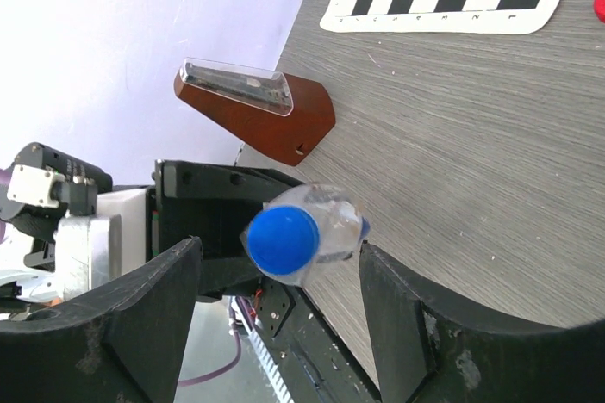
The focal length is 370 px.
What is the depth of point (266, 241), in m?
0.158
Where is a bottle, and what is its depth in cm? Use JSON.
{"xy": [307, 232], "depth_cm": 15.5}
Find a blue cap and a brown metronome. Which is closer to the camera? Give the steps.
Blue cap: at (282, 237), depth ~ 15.7 cm
Brown metronome: at (269, 105), depth ~ 47.0 cm
Depths: 15.7 < 47.0
Answer: blue cap
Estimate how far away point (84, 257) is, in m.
0.178
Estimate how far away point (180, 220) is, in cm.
23.3
